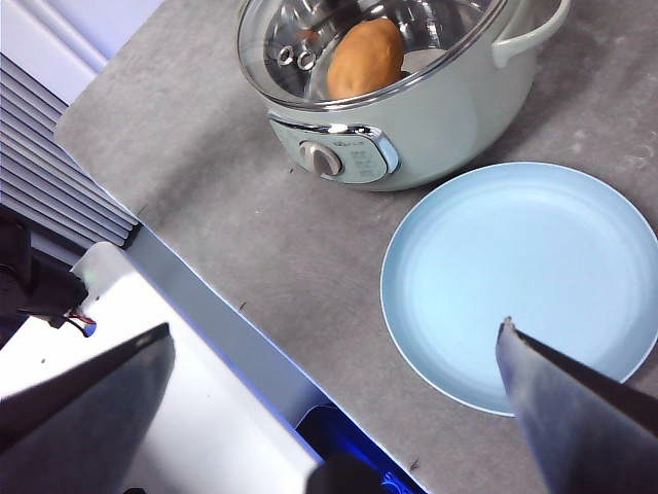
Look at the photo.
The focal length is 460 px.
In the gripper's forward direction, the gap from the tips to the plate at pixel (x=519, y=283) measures 8.4 in.
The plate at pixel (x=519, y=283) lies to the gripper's right.
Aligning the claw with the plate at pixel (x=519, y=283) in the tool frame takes 5.6 in to the right and 3.4 in down.
